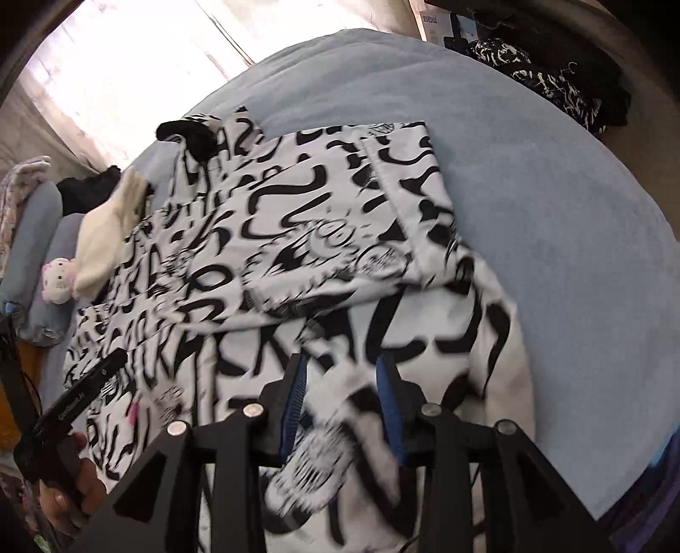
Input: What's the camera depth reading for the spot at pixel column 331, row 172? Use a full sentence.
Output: The camera sees the spot at pixel column 331, row 172 at a depth of 10.3 inches.
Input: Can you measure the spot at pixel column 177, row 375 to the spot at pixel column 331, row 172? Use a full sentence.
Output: The spot at pixel column 331, row 172 lies at a distance from the spot at pixel column 177, row 375 of about 10.4 inches.
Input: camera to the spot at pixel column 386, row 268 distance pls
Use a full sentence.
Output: Seen from the camera, the spot at pixel column 386, row 268 lies at a depth of 7.2 inches.
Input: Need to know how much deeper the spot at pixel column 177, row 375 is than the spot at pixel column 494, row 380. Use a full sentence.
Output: The distance from the camera to the spot at pixel column 177, row 375 minus the distance to the spot at pixel column 494, row 380 comes out to 4.1 inches.
